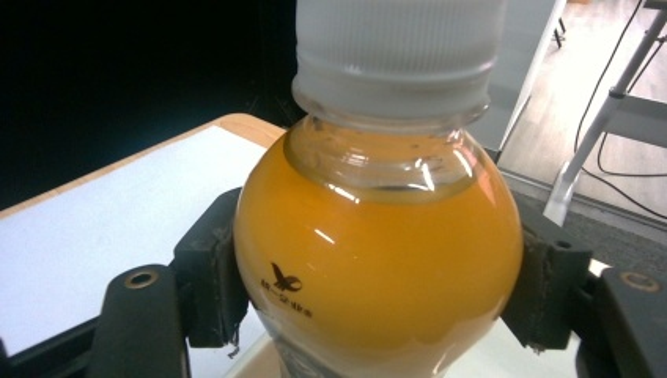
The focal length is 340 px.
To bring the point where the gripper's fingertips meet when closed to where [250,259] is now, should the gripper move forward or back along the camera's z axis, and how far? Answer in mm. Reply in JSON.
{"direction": "back", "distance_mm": 42}

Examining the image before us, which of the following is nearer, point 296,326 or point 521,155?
point 296,326

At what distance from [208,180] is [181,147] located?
0.207 feet

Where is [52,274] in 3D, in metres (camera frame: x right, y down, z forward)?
(-0.171, 0.053, 0.208)

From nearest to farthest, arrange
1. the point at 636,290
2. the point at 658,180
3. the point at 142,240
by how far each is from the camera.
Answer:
1. the point at 636,290
2. the point at 142,240
3. the point at 658,180

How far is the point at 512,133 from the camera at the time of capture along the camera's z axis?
5.769ft

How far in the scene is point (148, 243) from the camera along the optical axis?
23.2 centimetres

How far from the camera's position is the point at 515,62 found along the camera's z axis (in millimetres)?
1284

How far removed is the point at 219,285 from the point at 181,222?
0.20 metres

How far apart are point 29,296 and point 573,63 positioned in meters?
3.50

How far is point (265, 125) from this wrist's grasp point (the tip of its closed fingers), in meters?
0.29

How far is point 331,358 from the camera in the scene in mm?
68

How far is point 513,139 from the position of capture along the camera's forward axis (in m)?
1.71

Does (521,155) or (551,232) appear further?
(521,155)

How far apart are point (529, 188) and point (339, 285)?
156.2cm

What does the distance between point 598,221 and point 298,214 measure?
1.58 m

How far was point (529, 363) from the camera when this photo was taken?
0.17m

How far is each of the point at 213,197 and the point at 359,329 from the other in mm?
234

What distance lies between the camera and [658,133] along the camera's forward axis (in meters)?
1.17

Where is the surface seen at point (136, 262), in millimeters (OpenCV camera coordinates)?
(-126, 47, 218)

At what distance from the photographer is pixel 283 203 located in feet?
0.22

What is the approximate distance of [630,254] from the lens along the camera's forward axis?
115.4 cm

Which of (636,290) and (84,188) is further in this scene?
(84,188)

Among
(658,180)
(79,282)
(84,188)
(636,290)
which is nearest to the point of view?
(636,290)

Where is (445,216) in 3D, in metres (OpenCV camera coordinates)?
(0.021, 0.005, 0.064)

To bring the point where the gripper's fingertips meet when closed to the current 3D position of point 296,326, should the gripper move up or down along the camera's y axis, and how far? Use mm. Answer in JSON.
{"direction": "down", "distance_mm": 20}

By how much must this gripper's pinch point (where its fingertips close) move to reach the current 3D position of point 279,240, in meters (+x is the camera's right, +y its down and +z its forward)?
(-0.019, 0.003, -0.046)
